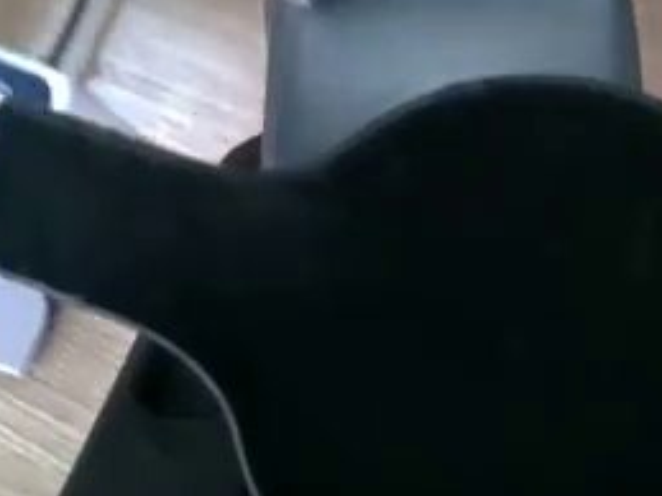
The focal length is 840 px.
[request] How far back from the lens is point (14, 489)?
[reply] Roughly 0.330 m from the viewpoint.
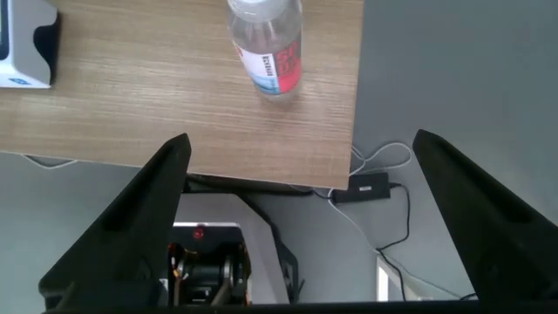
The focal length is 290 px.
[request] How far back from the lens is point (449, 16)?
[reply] Roughly 1.101 m from the viewpoint.
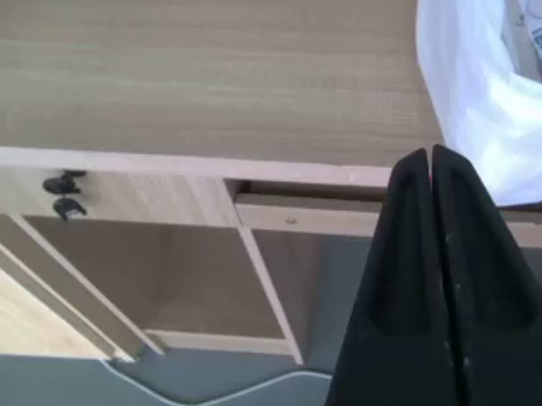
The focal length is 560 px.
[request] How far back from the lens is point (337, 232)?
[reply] Roughly 0.599 m from the viewpoint.
